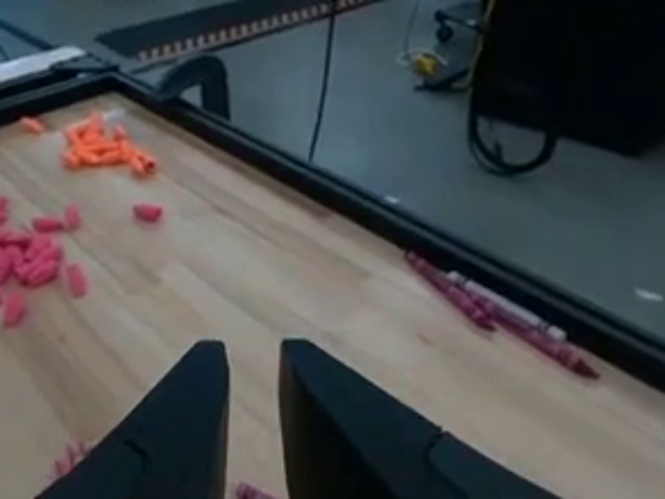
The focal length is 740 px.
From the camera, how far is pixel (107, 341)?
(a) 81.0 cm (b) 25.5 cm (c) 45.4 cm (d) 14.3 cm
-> c
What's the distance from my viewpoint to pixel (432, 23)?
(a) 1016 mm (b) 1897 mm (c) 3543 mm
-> c
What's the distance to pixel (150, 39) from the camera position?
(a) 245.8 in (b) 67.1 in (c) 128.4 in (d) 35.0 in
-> c
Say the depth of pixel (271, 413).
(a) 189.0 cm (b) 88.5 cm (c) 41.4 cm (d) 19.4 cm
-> c
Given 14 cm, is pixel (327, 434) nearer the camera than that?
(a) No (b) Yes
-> b
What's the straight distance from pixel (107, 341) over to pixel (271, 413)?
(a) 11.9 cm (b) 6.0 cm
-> a
